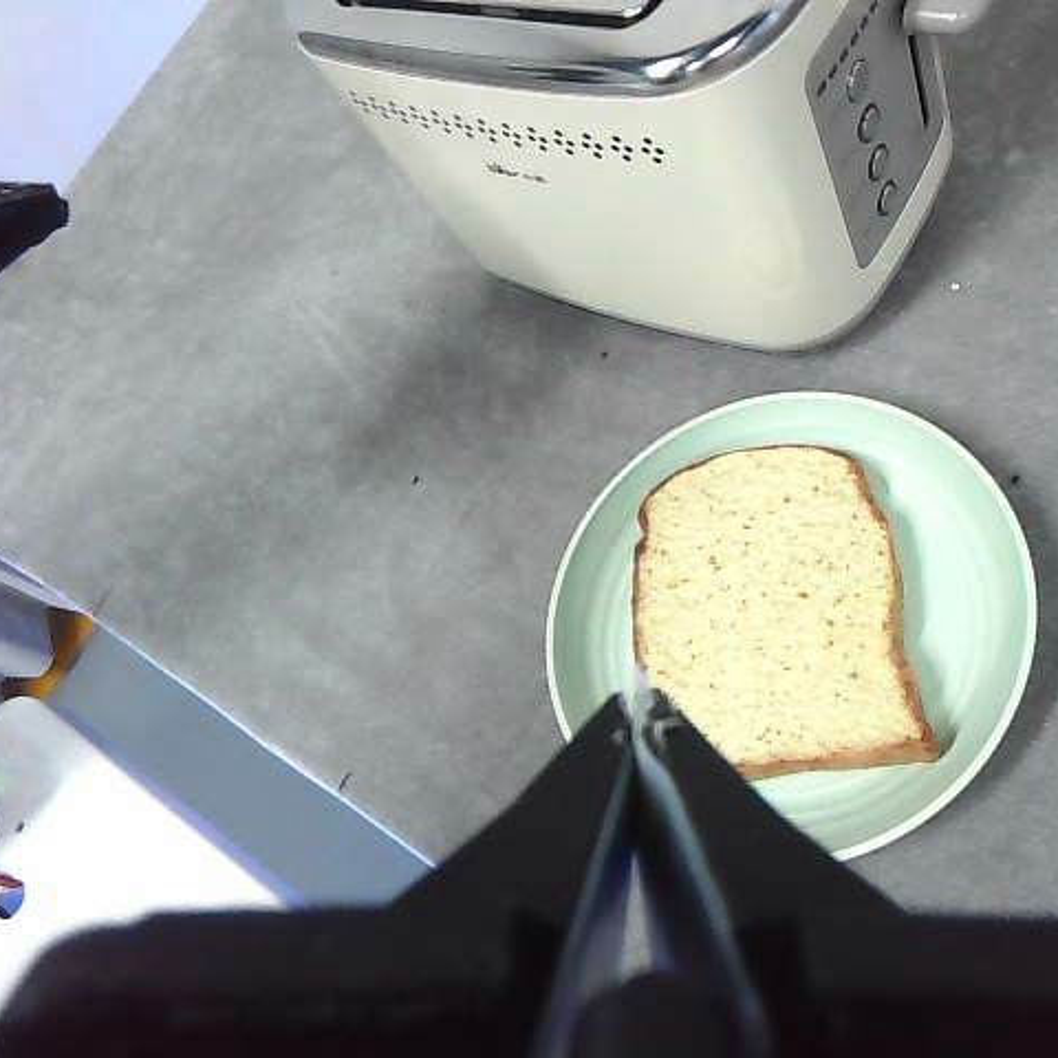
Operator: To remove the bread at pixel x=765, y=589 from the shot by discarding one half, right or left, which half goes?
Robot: Right
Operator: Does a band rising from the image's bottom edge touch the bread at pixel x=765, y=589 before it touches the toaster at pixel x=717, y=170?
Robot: Yes
